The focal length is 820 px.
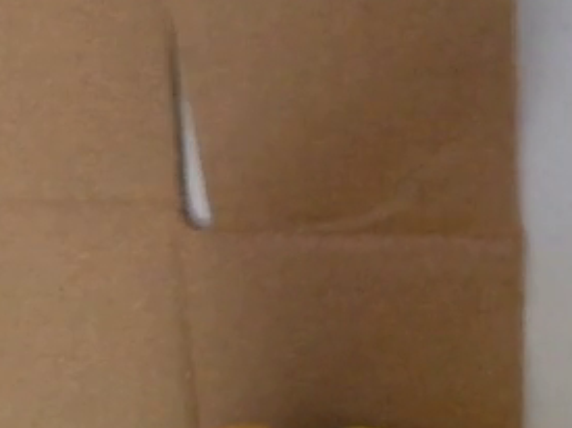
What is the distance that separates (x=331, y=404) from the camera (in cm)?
9.1

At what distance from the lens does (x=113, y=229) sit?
0.321 ft

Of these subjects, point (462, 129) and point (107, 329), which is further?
point (107, 329)

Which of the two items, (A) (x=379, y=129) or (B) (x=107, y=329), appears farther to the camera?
(B) (x=107, y=329)

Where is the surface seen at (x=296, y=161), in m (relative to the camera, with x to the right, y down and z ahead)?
(0.001, -0.006, 0.084)

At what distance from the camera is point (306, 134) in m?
0.08

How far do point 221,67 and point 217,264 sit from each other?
0.073ft

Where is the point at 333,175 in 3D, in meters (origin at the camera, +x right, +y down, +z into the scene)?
(0.005, -0.004, 0.083)

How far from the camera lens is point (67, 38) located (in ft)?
0.31

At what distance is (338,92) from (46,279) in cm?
4.6

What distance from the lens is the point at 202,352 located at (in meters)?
0.10

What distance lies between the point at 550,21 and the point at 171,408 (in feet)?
0.20

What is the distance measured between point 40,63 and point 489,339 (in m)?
0.06

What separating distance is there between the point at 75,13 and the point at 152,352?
4.1 centimetres

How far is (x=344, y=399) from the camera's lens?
90mm

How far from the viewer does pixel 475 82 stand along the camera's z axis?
0.258ft

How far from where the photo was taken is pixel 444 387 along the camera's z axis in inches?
3.38

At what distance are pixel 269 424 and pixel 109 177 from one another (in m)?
0.03

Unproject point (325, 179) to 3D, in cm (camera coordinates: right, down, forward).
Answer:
(0.4, -0.4, 8.3)

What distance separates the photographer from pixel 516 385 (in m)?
0.09
